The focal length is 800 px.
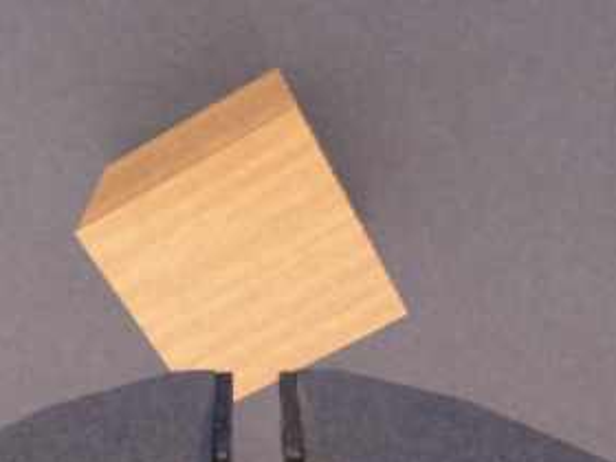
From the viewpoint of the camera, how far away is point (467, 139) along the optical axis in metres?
0.20

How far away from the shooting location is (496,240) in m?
0.21

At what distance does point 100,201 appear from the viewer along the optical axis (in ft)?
0.53

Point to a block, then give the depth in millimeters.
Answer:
[238, 243], 151 millimeters

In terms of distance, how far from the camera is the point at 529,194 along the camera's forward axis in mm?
206

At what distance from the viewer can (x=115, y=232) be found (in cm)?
14.8

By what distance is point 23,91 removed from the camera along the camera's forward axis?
0.601ft

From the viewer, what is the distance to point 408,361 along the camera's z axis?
0.22 meters

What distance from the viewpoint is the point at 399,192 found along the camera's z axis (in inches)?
7.95
